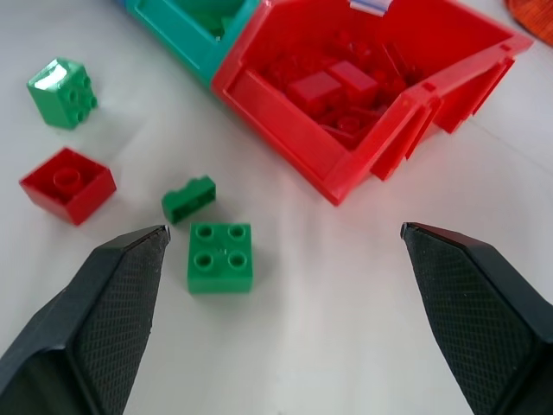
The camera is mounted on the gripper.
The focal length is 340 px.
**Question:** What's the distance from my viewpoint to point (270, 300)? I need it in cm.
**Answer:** Approx. 18.1 centimetres.

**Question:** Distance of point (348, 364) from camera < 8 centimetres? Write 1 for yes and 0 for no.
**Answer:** 0

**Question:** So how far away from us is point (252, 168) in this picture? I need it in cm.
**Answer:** Approx. 23.7 centimetres.

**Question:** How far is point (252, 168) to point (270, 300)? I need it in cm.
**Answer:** Approx. 9.5 centimetres.

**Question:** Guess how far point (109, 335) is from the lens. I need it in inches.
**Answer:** Approx. 2.5 inches.

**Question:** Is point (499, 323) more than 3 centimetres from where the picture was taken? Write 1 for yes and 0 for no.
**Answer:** 1

